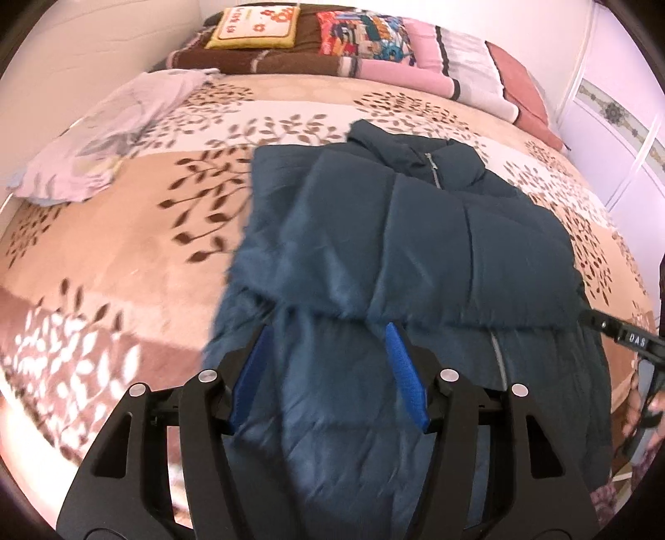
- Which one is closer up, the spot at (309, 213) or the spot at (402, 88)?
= spot at (309, 213)
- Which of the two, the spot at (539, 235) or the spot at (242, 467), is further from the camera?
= spot at (539, 235)
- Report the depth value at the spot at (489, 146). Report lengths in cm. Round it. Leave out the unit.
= 52
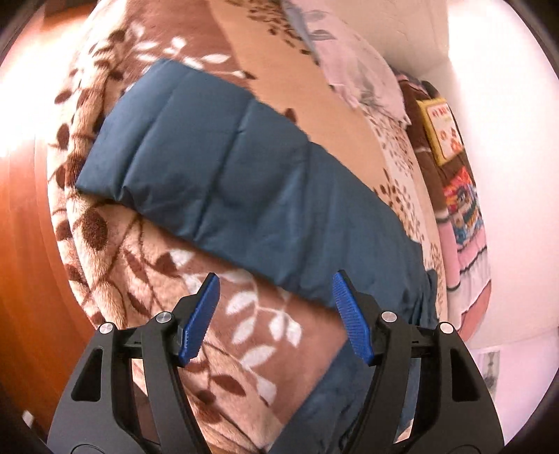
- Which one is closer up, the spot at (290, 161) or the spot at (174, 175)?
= spot at (174, 175)
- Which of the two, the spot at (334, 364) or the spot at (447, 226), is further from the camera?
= spot at (447, 226)
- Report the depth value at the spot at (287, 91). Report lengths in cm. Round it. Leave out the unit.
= 22
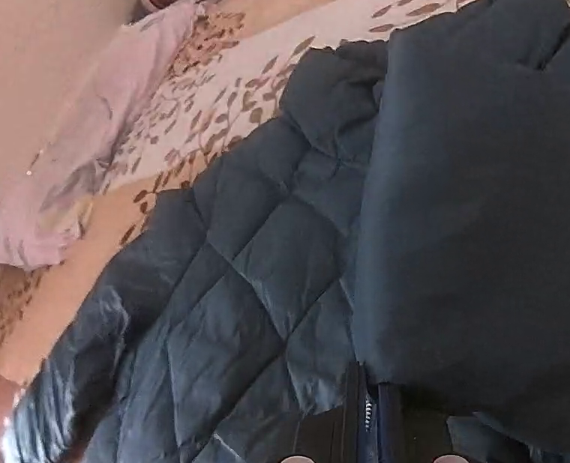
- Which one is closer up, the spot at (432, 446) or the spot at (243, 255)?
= spot at (432, 446)
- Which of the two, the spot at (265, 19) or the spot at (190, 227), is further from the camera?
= spot at (265, 19)
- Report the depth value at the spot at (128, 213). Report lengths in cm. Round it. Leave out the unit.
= 60
